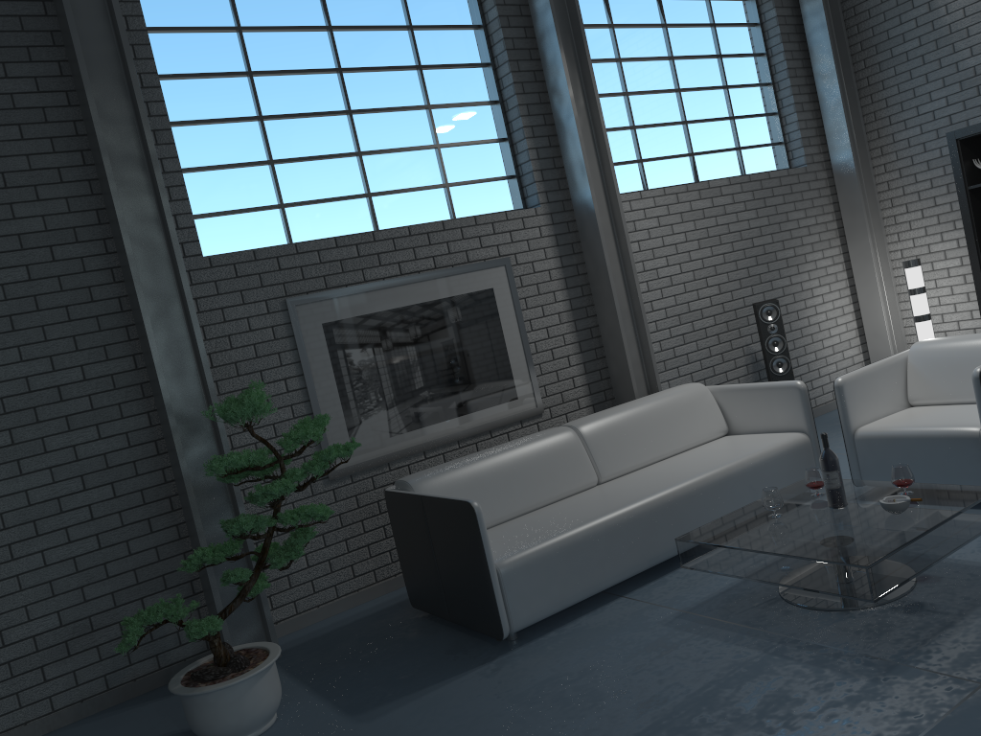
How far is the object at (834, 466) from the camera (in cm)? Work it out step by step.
Opposite edges: (823, 433), (838, 508)
Physical size ≈ 31.9 cm
Size in the image = sqrt((838 - 823)^2 + (508 - 433)^2) = 76 px
Focal length ≈ 850 px
Distance from the camera = focal length * physical size / size in the image = 850 * 31.9 / 76 = 356.8 cm
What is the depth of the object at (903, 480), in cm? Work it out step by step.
Opposite edges: (905, 464), (905, 494)
Physical size ≈ 12.6 cm
Size in the image = 494 - 464 = 30 px
Distance from the camera = focal length * physical size / size in the image = 850 * 12.6 / 30 = 357.0 cm
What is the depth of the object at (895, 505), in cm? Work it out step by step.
Opposite edges: (880, 505), (910, 501)
Physical size ≈ 11.7 cm
Size in the image = sqrt((910 - 880)^2 + (505 - 501)^2) = 30 px
Distance from the camera = focal length * physical size / size in the image = 850 * 11.7 / 30 = 331.5 cm
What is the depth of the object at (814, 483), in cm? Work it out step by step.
Opposite edges: (810, 469), (819, 496)
Physical size ≈ 12.8 cm
Size in the image = sqrt((819 - 810)^2 + (496 - 469)^2) = 28 px
Distance from the camera = focal length * physical size / size in the image = 850 * 12.8 / 28 = 388.6 cm
